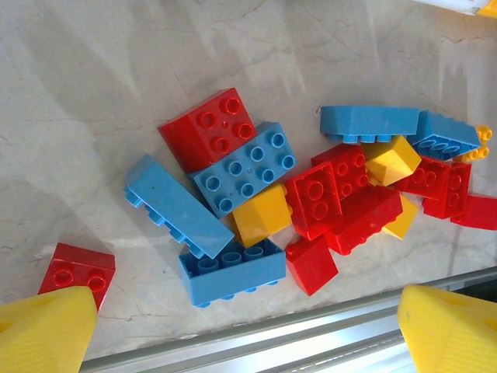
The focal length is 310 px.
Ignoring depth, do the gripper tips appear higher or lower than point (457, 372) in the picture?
Higher
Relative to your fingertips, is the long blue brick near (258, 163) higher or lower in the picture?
Higher
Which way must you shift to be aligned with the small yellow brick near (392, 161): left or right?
Right
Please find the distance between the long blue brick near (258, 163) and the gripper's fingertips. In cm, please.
10.8 centimeters
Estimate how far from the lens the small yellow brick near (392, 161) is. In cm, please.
22.4 centimeters
